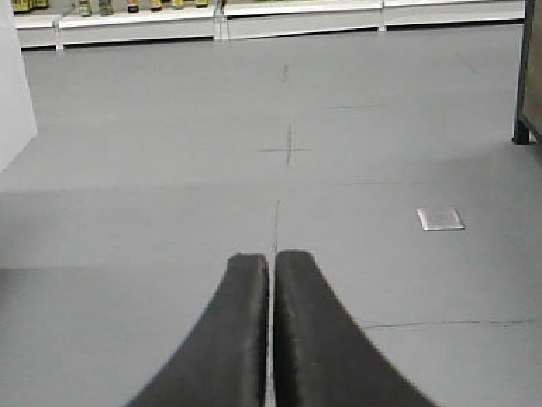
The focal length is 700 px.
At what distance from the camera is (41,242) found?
6.714 feet

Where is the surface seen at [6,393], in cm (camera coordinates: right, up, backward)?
(-55.7, -39.7, -151.9)

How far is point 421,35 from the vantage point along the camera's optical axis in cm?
371.5

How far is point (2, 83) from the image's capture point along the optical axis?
169.9cm

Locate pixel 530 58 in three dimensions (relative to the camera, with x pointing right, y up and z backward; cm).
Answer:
(83.4, 46.8, -222.2)

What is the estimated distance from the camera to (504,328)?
160.1 cm

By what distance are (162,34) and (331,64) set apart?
3.583 feet

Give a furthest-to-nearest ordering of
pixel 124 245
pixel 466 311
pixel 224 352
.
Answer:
pixel 124 245, pixel 466 311, pixel 224 352

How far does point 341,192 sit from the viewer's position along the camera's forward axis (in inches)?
86.91

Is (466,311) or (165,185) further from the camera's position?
(165,185)

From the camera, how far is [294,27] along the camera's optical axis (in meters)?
3.866

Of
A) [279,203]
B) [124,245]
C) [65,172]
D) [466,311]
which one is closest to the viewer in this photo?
[466,311]

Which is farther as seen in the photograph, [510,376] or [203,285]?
[203,285]

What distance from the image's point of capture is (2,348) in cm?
164.8

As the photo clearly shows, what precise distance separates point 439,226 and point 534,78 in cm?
62.7

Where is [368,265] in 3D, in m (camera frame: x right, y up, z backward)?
(0.252, -0.160, -1.845)

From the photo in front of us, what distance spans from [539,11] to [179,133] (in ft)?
4.503

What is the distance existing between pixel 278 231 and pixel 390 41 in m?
2.003

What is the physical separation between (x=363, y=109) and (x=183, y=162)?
0.812m

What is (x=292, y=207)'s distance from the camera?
7.012ft

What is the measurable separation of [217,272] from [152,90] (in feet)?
5.158

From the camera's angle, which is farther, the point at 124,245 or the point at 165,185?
the point at 165,185

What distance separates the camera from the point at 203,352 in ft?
0.283
